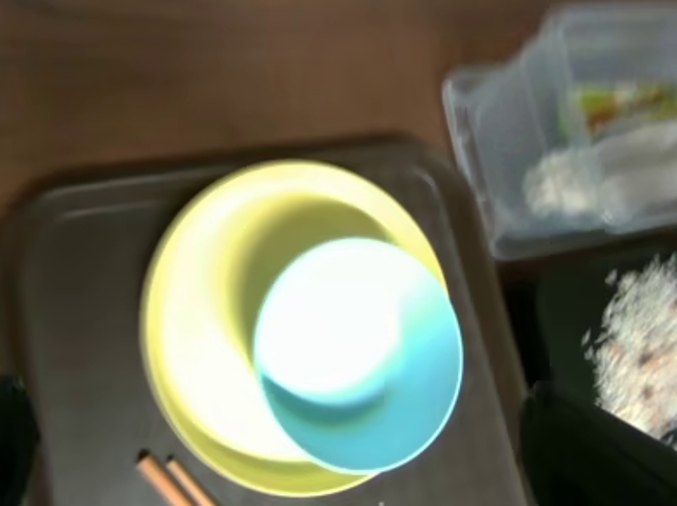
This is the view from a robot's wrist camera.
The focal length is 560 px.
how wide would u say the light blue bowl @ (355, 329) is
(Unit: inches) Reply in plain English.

A gripper closing on the light blue bowl @ (355, 329) needs an opening of about 4.7 inches.

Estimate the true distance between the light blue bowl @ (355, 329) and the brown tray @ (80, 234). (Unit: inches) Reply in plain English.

The segment joining the light blue bowl @ (355, 329) and the brown tray @ (80, 234) has a length of 6.7 inches.

